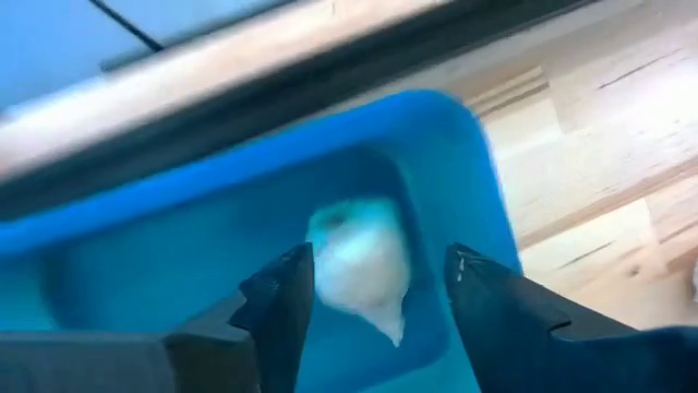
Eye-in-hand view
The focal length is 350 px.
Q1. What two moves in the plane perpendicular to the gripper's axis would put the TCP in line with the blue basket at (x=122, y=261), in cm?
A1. To center the blue basket at (x=122, y=261) on the tool axis, the gripper moves 10.8cm left and 2.0cm down.

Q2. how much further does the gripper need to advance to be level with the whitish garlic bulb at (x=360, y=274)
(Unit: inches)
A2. 1.0in ahead.

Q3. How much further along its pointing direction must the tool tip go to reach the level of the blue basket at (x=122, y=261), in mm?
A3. 35mm from the fingertips.

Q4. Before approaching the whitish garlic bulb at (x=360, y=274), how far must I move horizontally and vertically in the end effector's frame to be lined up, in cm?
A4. It's 0.7cm left and 2.1cm down in the gripper's frame.

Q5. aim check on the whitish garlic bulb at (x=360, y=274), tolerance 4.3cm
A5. yes

